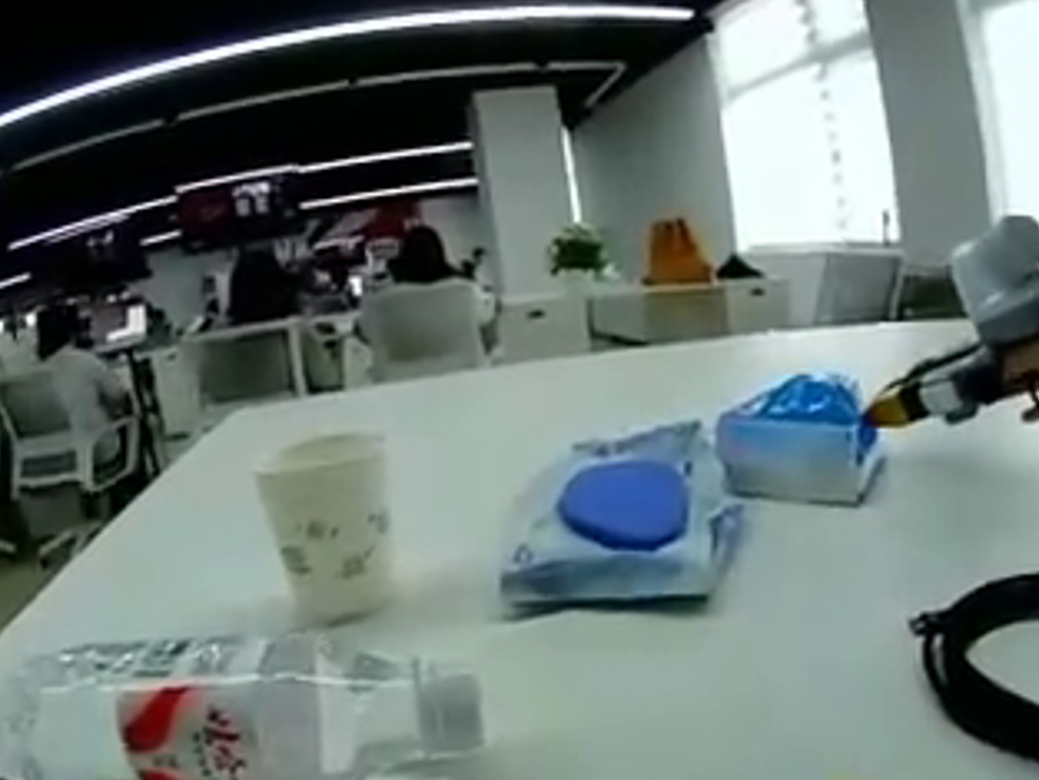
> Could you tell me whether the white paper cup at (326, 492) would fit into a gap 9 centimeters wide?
Yes.
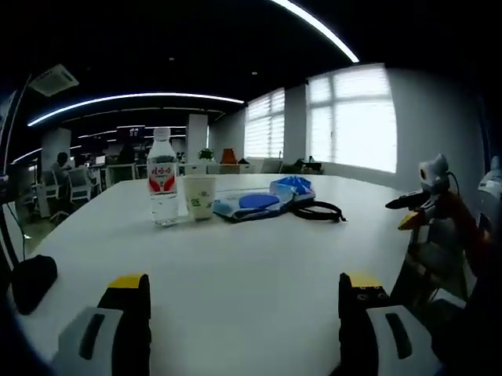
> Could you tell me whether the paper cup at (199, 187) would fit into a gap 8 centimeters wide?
Yes.
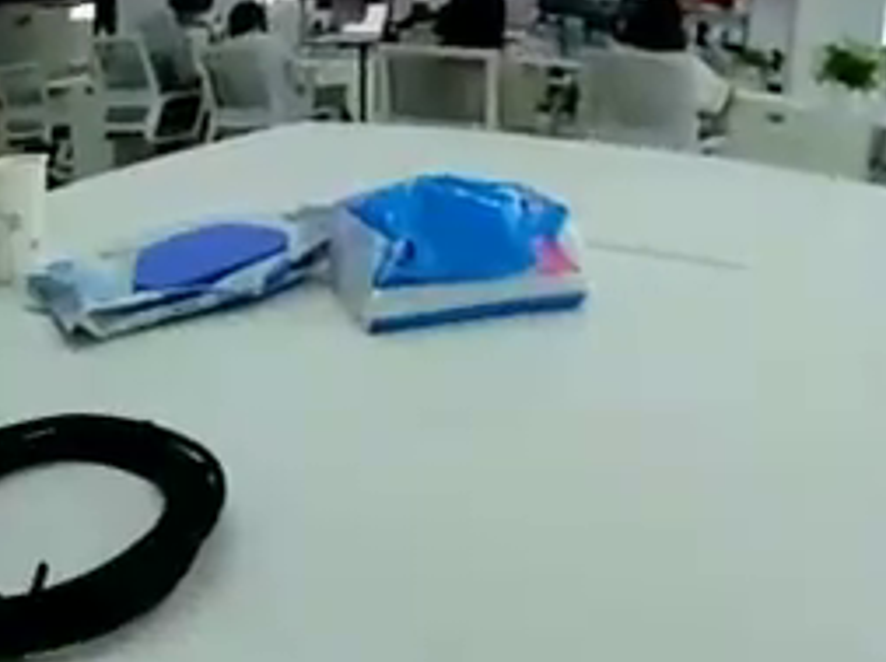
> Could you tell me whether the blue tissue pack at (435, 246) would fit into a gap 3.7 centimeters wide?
No.
